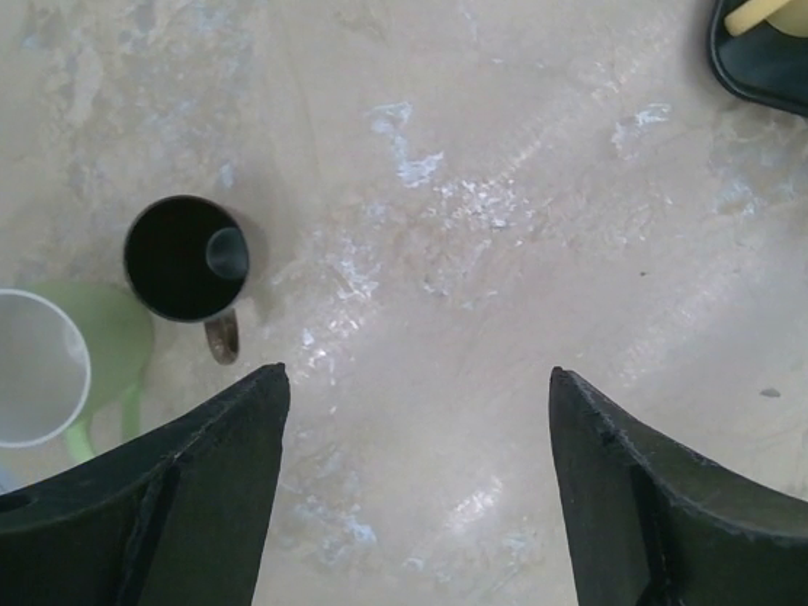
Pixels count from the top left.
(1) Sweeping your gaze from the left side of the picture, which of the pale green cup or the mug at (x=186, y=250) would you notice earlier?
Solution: the pale green cup
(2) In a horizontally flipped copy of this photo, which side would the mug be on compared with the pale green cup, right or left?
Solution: left
